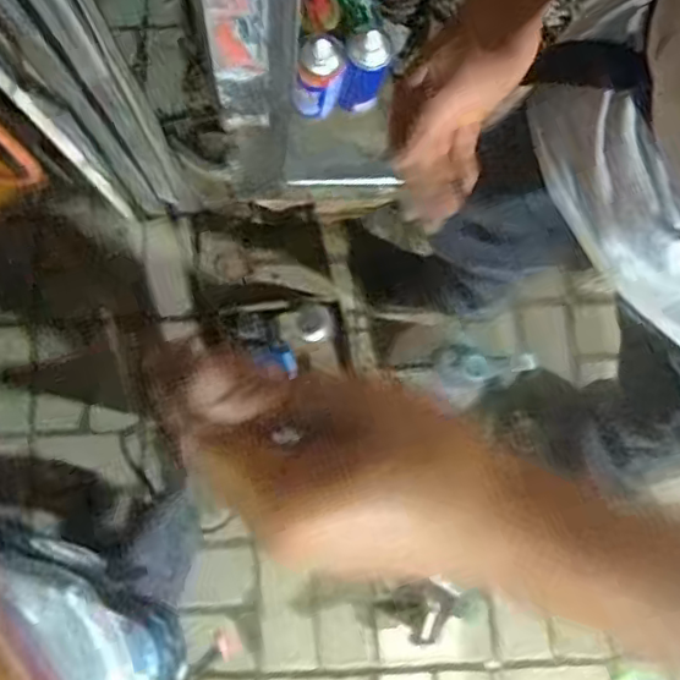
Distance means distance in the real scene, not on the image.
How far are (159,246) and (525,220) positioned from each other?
0.771 m

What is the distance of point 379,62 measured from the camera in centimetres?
85.7

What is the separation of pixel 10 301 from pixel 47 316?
0.070 m

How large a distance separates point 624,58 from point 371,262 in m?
0.853

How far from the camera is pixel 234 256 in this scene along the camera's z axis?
4.146 ft

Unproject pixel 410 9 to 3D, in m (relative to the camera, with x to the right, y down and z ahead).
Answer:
(0.106, -0.499, 1.011)

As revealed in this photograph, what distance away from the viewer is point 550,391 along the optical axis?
1251 millimetres

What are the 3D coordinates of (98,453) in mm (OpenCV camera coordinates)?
(-420, 189, 1231)

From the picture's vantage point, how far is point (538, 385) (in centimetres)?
125.6

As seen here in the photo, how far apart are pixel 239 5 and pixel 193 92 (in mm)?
796

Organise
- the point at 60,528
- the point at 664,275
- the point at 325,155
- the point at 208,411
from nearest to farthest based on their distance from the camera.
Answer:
the point at 208,411
the point at 664,275
the point at 325,155
the point at 60,528

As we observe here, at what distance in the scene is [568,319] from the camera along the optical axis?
1277mm

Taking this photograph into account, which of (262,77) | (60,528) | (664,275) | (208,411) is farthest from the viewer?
(60,528)

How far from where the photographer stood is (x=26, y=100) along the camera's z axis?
1.744ft

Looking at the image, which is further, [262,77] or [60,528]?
[60,528]

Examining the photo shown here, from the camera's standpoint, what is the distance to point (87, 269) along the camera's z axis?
122.9 cm

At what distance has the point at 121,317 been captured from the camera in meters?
1.239

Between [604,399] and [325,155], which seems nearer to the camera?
[325,155]

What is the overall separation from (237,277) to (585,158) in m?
0.851

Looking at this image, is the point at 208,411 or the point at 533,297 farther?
the point at 533,297

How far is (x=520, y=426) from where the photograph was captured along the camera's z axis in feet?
4.049

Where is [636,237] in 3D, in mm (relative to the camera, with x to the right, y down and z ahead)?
(194, -70, 481)

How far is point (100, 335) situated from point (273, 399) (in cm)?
108.5
